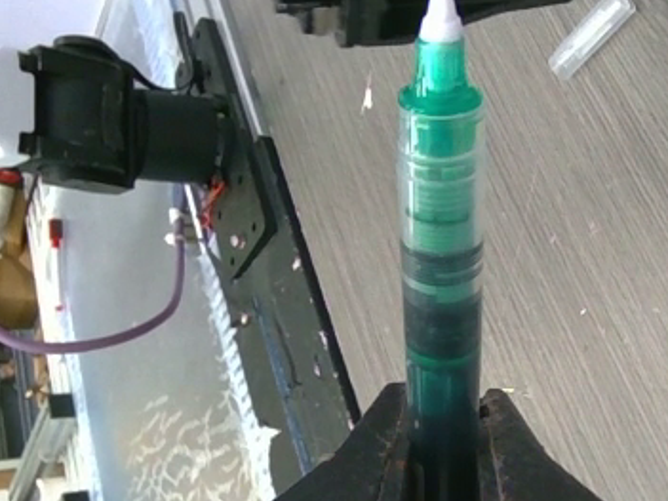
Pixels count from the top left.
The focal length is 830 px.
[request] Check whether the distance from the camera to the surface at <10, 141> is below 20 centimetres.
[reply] No
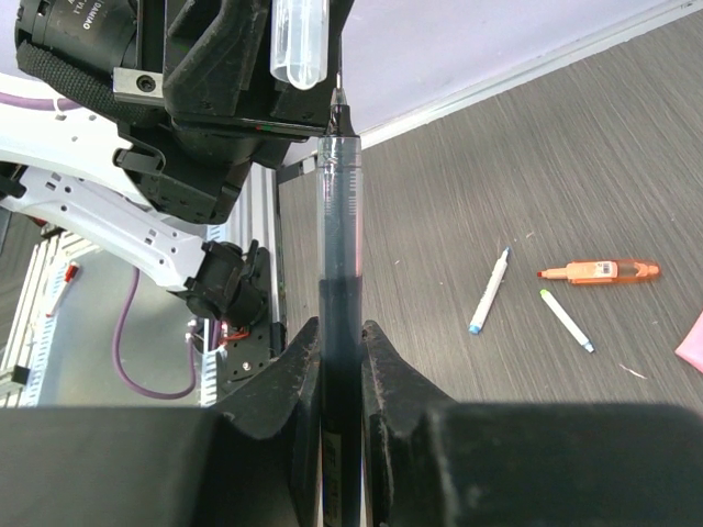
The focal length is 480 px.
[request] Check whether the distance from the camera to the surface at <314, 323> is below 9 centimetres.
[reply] No
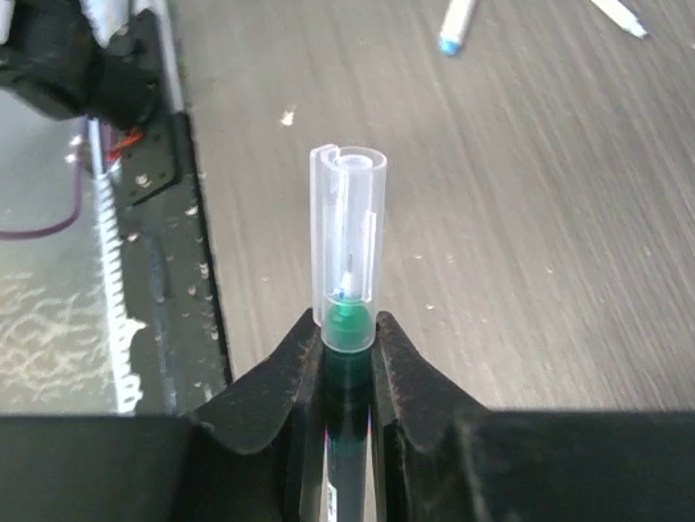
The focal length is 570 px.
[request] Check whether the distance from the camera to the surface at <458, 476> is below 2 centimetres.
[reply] No
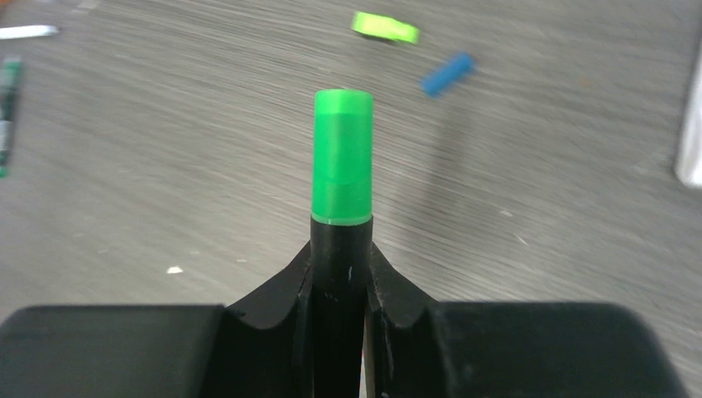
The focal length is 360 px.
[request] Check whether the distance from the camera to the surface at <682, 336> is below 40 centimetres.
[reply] Yes
